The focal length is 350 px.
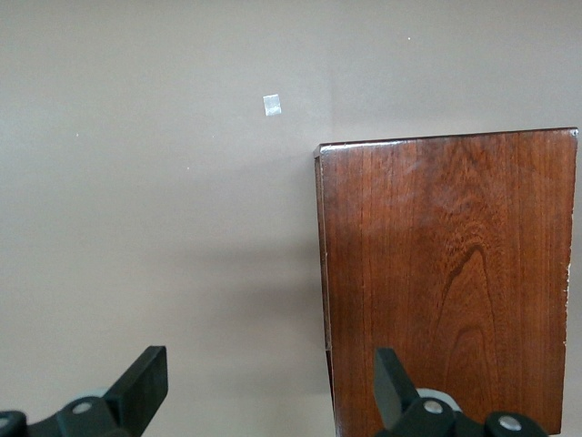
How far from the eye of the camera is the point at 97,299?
59.1 centimetres

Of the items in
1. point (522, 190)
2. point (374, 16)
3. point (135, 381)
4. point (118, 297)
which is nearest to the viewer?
point (135, 381)

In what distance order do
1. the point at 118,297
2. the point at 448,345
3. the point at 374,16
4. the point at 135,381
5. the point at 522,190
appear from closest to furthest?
the point at 135,381 → the point at 522,190 → the point at 448,345 → the point at 374,16 → the point at 118,297

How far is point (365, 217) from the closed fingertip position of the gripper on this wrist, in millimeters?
221

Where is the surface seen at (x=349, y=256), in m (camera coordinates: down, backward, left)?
(0.035, -0.365, -0.058)

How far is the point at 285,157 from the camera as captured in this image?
552 millimetres

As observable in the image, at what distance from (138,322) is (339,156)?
462 mm

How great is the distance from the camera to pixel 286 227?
1.868 feet

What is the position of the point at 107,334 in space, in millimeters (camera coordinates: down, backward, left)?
(192, -600, 319)

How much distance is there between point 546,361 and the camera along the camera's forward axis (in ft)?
1.26

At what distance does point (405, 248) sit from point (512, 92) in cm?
35.8

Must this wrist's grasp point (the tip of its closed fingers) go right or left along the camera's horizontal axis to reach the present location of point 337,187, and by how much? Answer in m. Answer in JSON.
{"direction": "right", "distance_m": 0.054}

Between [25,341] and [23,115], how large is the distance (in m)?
0.38

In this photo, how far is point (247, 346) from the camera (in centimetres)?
60.1

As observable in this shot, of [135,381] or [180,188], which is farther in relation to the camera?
[180,188]

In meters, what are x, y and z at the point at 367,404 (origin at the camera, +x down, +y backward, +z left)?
(0.204, -0.392, -0.083)

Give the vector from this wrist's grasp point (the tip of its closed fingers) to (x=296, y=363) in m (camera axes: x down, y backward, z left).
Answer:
(0.181, -0.442, -0.016)

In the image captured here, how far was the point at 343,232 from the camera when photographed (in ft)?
1.18

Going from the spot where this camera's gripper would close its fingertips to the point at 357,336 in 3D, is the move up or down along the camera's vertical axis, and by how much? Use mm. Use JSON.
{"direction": "down", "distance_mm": 60}

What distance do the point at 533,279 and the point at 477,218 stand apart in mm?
93

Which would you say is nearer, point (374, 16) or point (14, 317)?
point (374, 16)

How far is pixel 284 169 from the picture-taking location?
555 millimetres

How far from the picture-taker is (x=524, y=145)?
348 mm

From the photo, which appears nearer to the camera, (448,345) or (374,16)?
(448,345)

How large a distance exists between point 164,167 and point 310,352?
392 millimetres

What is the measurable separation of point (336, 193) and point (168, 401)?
19.96 inches

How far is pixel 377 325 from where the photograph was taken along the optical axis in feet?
1.24
